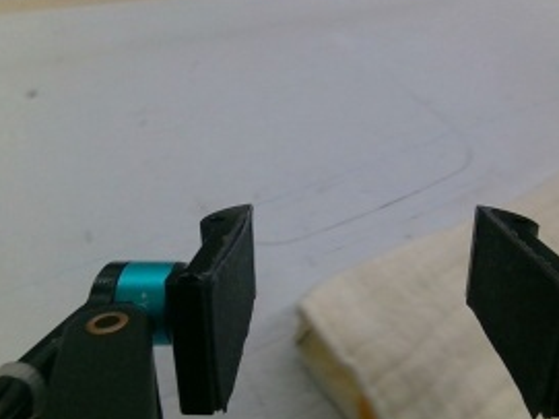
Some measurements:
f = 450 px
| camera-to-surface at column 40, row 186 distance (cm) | 18.8 |
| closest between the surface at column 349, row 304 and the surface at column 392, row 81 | surface at column 349, row 304 |
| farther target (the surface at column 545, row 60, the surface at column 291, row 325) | surface at column 545, row 60 |
